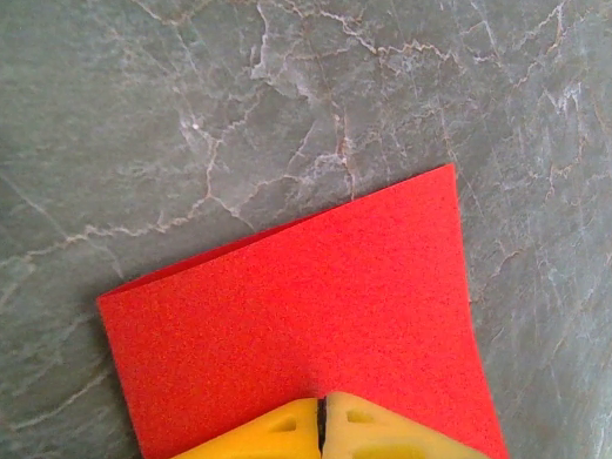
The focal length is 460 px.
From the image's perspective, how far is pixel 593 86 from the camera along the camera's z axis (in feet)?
0.635

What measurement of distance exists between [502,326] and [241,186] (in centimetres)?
10.9

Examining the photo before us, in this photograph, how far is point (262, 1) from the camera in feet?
0.271

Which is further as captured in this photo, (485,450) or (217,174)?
(485,450)

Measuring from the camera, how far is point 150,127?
2.78 inches

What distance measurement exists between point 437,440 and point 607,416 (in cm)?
22.9

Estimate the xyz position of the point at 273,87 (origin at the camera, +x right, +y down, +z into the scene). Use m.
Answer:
(-0.006, -0.026, 0.085)

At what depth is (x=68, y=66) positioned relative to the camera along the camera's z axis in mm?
63

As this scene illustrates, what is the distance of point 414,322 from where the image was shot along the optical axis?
0.364 ft

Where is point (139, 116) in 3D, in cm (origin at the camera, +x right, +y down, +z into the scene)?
(-2.4, -1.6, 6.9)

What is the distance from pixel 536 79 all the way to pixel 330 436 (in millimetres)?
141

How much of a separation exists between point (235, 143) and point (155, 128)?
14mm

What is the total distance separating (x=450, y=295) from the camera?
12.2 cm

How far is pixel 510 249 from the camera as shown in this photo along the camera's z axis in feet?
0.490

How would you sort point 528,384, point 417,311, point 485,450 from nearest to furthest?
point 417,311
point 485,450
point 528,384

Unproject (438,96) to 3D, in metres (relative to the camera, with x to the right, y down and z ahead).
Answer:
(0.034, -0.034, 0.119)

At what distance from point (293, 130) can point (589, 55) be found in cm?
16.5

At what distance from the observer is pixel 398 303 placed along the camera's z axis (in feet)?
0.350

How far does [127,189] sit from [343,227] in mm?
43

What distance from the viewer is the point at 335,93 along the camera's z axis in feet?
0.312

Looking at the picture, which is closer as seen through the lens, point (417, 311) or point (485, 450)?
point (417, 311)

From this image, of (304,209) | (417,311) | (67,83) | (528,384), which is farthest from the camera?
(528,384)
